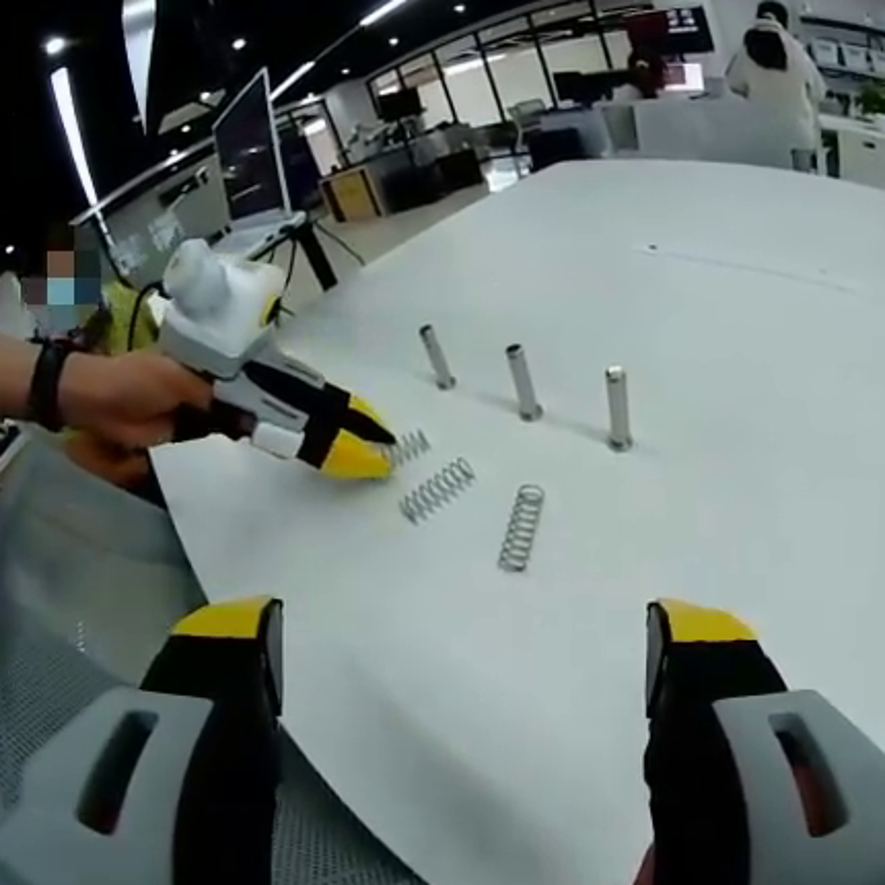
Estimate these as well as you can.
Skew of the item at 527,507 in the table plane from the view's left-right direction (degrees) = 70 deg
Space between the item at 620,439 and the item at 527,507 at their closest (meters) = 0.055 m
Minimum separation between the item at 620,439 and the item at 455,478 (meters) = 0.092 m
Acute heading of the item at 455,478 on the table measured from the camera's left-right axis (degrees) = 34 deg
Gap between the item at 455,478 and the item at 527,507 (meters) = 0.039 m
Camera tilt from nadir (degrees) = 50 deg
